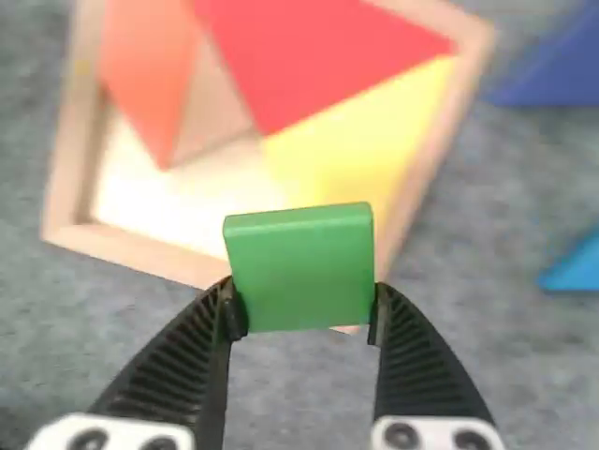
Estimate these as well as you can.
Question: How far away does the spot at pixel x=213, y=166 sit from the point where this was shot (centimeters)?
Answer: Approx. 14.8 cm

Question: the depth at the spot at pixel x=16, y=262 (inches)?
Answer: Approx. 6.3 in

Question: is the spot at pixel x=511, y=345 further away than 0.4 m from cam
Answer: No

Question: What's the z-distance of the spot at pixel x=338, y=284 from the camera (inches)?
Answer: Approx. 4.5 in

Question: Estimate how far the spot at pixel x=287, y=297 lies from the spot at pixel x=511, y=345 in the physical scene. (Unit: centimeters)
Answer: Approx. 11.6 cm

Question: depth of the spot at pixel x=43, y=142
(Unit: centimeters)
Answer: Approx. 14.6 cm

